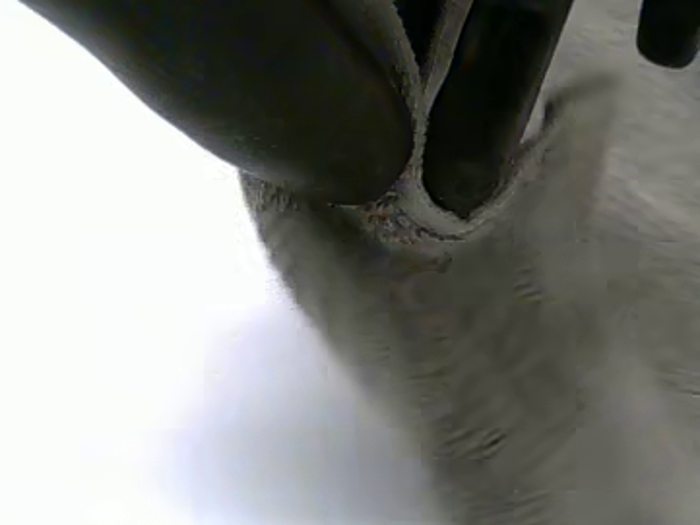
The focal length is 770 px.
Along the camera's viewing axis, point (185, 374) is 164mm out.
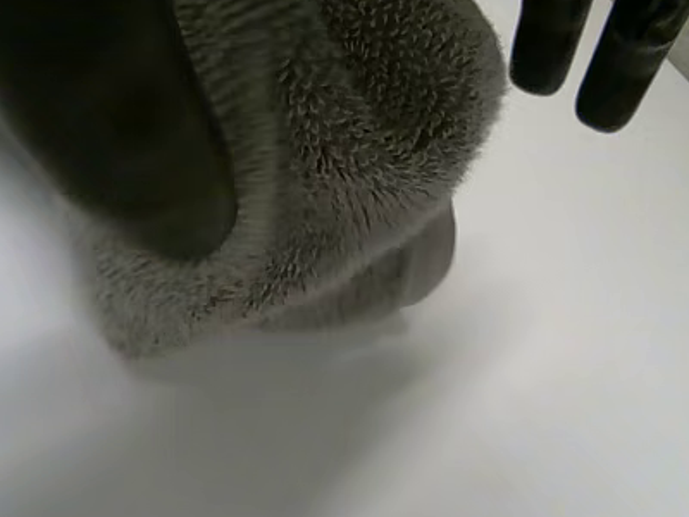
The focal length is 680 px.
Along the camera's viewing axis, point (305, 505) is 194mm out.
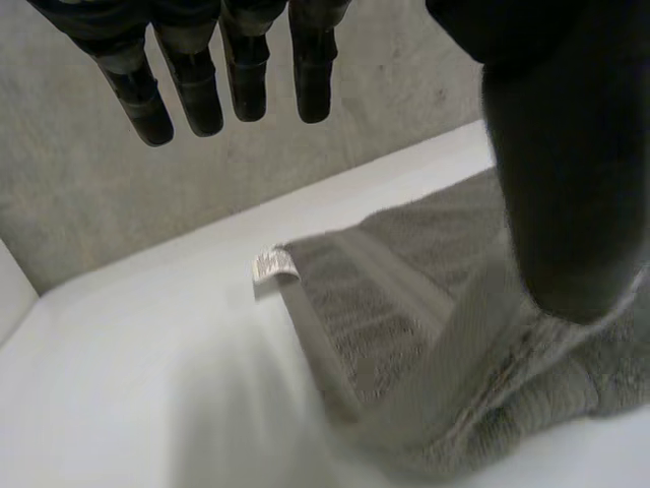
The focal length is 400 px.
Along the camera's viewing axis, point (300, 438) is 206mm out.
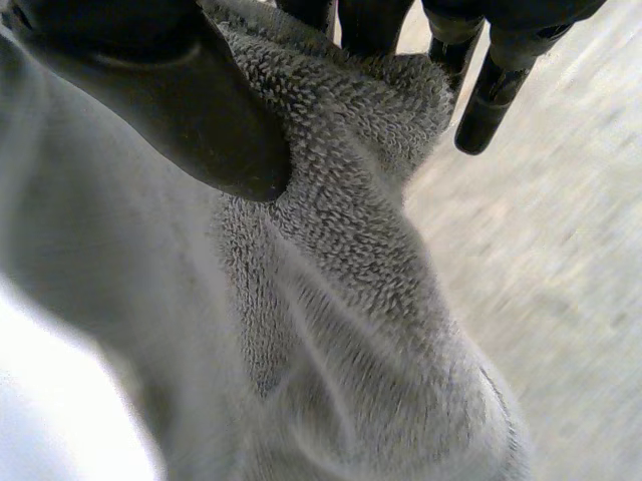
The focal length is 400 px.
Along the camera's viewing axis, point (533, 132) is 601mm out.
